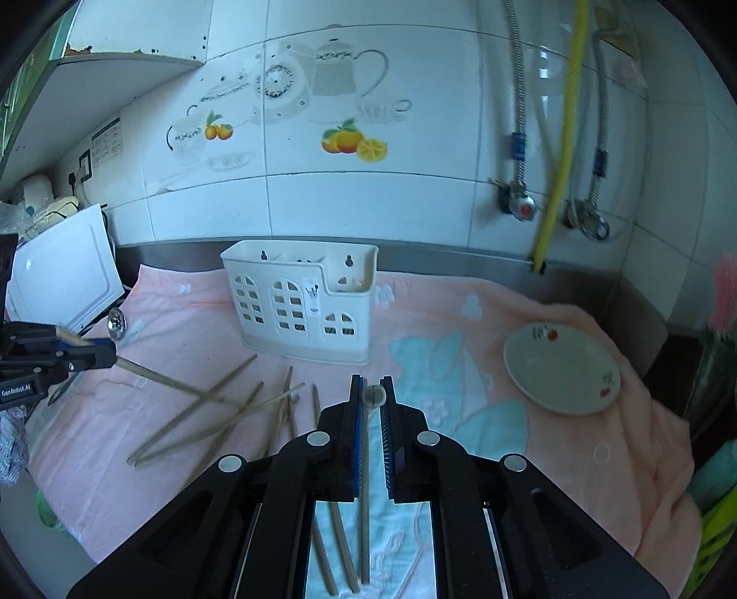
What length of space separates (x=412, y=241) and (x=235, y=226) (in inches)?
12.49

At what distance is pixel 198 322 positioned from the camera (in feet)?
1.42

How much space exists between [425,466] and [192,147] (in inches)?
22.76

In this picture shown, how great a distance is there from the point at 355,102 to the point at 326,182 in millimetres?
136

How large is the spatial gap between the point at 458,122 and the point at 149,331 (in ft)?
1.99

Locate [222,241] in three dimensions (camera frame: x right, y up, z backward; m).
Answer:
(-0.266, 0.132, -0.458)

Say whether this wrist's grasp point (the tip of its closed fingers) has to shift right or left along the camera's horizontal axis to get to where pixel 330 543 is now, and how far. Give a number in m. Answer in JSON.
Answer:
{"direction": "left", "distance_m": 0.033}

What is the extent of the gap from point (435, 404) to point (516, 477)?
0.858 ft

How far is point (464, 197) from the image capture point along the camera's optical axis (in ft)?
1.25

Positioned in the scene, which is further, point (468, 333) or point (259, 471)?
point (468, 333)

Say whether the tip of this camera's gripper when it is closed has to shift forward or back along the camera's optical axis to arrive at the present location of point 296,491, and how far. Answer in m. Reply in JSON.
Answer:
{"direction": "back", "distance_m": 0.072}

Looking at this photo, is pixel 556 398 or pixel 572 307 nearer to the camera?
pixel 556 398

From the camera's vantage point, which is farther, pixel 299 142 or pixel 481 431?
pixel 299 142

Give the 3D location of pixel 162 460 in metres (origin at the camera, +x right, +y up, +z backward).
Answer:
(-0.227, -0.161, -0.220)

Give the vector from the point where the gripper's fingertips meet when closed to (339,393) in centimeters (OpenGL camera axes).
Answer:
(-3.5, -5.8, -19.8)

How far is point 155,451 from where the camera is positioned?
22.6 centimetres

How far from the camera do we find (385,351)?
0.39 metres

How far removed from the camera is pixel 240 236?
0.47 m

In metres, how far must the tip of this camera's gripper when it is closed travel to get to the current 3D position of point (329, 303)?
0.20

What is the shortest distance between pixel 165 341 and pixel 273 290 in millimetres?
245

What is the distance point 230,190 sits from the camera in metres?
0.42

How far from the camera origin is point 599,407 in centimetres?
24.3

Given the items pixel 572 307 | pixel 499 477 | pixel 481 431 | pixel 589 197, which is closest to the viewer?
pixel 499 477

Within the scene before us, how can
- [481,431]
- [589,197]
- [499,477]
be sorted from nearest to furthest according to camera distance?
[499,477] → [481,431] → [589,197]

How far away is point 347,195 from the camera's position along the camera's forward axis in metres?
0.41

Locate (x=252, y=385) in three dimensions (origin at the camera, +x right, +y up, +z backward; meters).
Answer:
(-0.146, -0.090, -0.328)

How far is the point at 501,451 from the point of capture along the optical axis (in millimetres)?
248
